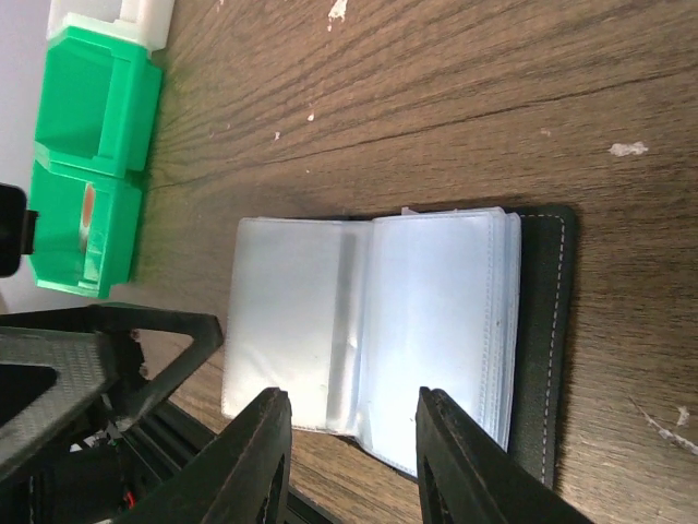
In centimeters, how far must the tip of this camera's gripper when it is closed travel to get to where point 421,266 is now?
7.4

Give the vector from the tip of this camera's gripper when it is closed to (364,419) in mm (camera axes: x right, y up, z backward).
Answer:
(6, -31, -82)

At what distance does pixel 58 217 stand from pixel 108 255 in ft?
0.540

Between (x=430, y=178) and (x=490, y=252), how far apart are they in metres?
0.049

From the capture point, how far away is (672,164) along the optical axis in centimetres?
11.4

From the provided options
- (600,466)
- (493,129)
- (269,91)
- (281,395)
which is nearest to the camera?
(281,395)

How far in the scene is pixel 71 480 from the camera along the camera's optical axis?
34.5 centimetres

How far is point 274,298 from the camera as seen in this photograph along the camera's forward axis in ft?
0.672

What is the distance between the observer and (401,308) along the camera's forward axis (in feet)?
0.532

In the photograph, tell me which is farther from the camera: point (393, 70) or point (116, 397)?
point (116, 397)

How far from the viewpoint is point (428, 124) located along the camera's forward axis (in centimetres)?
17.5

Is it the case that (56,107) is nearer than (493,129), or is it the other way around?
(493,129)

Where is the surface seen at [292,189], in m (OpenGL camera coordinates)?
(-0.031, 0.041, -0.243)

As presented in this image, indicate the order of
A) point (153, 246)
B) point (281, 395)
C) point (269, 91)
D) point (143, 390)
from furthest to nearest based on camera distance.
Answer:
point (153, 246), point (269, 91), point (143, 390), point (281, 395)

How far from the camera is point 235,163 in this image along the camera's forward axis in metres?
0.296

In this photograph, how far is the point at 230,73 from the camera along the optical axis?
1.023 ft

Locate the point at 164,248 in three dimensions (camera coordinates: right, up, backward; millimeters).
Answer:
(-165, 12, -383)

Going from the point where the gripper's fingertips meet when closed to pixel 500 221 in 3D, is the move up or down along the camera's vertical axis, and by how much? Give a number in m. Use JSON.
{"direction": "up", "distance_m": 0.048}

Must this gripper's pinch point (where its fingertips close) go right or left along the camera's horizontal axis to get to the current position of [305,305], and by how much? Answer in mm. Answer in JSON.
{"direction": "left", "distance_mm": 21}

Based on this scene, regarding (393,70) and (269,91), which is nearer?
(393,70)

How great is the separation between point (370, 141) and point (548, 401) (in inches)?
5.19

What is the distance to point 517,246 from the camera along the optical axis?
0.133m

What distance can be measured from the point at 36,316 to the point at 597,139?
237 mm

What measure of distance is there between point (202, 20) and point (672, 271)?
385mm

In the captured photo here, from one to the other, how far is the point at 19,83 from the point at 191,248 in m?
0.463

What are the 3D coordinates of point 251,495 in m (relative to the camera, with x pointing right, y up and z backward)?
(-0.015, -0.037, -0.067)

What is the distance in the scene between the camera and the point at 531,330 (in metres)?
0.133
